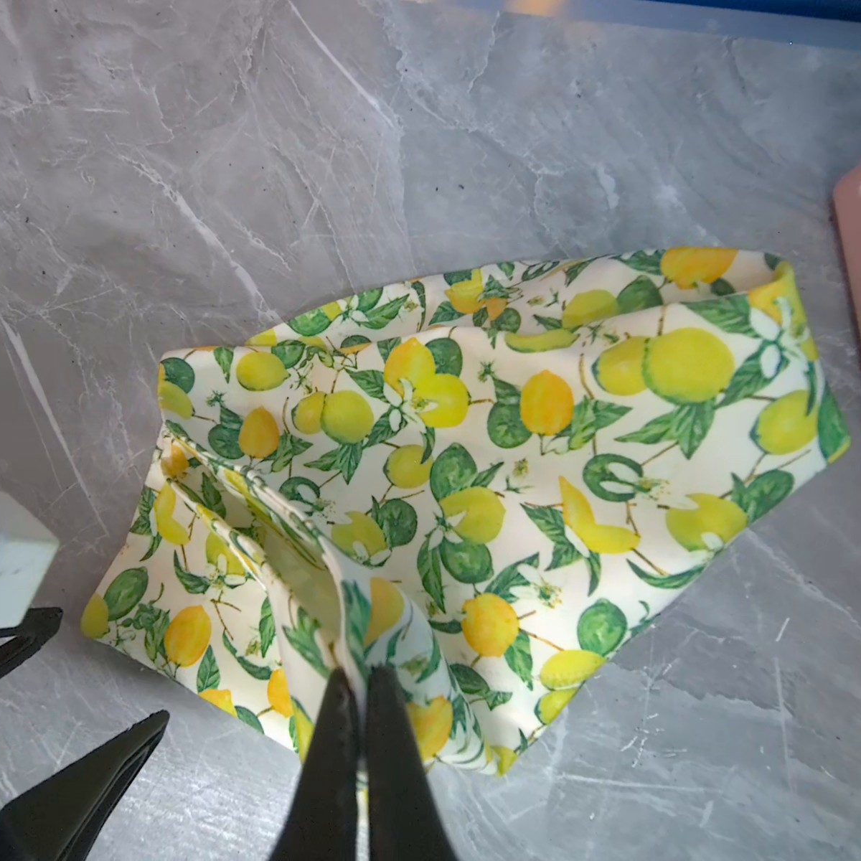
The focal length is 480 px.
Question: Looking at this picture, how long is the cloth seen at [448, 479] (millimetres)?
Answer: About 314 mm.

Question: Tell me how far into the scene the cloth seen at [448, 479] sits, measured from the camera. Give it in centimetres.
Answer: About 20.1 cm.

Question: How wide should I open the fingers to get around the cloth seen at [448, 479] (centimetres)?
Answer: About 19.8 cm.

